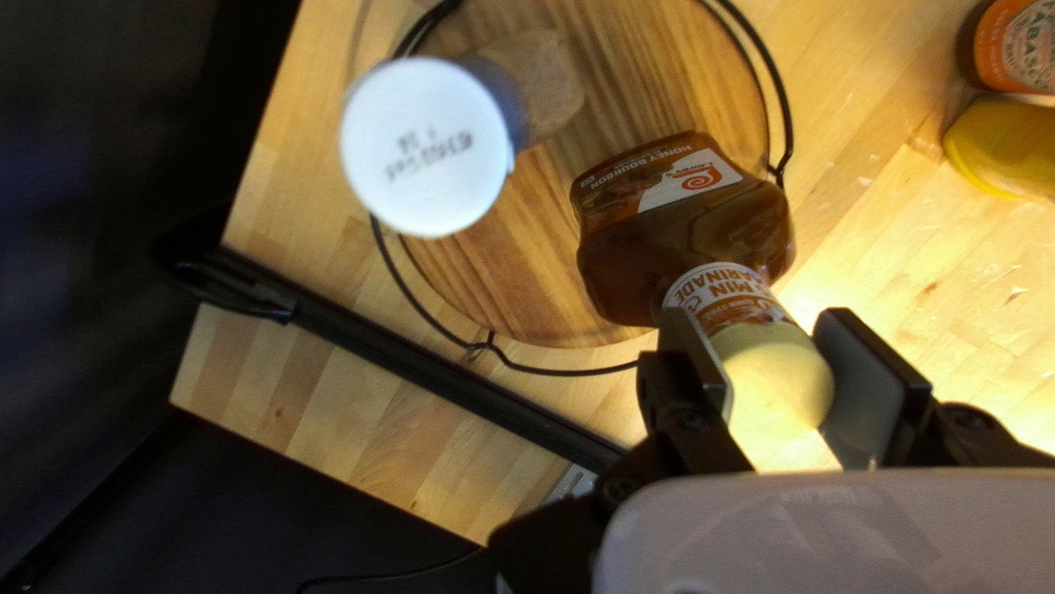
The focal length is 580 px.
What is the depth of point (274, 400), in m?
0.462
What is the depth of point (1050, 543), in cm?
7.0
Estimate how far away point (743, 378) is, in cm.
14.4
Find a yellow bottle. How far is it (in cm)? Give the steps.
Location: (1001, 135)
Edge pixels: (997, 195), (1004, 96)
Size in the image = √((1004 − 997)² + (195 − 96)²) = 99 px
Actual size ≈ 5.3 cm
Distance = focal length × actual size ÷ size in the image = 580 × 5.3 ÷ 99 = 31.1 cm
